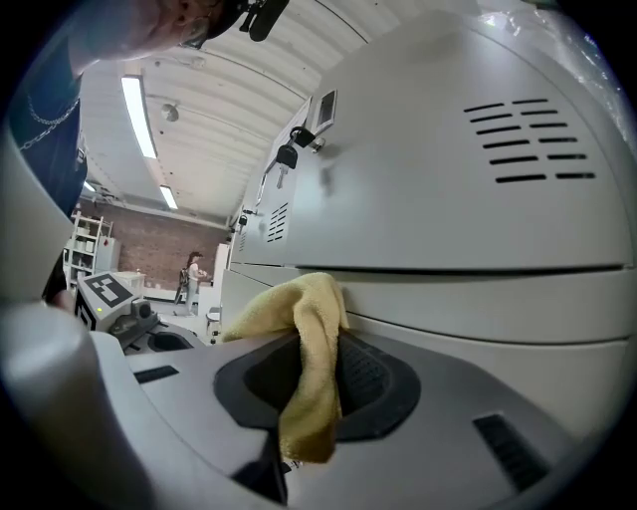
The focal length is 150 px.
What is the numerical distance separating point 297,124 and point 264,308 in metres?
0.40

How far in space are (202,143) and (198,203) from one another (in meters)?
2.62

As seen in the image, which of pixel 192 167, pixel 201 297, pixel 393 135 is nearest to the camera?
pixel 393 135

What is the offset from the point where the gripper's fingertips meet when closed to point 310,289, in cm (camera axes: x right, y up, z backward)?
(0.0, 2.7, 0.3)

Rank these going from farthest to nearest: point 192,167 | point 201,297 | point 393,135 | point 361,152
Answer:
point 201,297, point 192,167, point 361,152, point 393,135

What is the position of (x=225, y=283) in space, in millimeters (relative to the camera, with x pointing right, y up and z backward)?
(-395, -127, -561)

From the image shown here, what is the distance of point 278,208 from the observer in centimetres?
26.2

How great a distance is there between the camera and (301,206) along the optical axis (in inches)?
6.52

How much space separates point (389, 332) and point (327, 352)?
0.04 meters

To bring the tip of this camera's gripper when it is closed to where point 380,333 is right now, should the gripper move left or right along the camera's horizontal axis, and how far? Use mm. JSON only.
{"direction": "right", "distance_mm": 45}

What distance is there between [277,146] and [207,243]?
5004 millimetres

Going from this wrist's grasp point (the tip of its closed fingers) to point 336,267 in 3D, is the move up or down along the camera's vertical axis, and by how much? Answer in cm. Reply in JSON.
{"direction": "up", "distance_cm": 4.2}

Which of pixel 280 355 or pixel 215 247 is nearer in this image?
pixel 280 355

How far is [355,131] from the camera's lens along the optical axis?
0.12 metres

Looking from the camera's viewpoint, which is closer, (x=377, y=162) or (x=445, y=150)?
(x=445, y=150)

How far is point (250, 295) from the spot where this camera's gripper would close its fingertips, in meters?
0.24

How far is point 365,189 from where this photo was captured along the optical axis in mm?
103

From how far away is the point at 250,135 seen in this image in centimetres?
148.3

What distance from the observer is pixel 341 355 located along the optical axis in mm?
85

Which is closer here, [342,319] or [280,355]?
[280,355]

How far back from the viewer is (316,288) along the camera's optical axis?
106 millimetres

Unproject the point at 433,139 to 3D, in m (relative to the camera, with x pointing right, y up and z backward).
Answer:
(0.072, 0.072, -0.068)

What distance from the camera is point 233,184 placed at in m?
2.61

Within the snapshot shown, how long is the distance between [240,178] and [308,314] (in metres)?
3.08

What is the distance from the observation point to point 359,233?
102 millimetres

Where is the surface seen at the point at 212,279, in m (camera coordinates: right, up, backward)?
(-3.333, -0.822, -4.043)

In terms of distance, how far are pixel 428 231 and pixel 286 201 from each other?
0.22 meters
